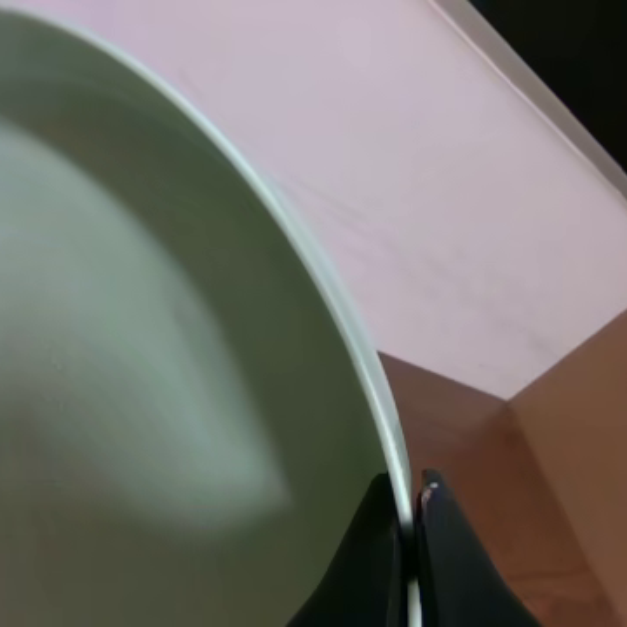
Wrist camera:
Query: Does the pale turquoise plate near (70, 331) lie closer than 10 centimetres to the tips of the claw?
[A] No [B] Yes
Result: B
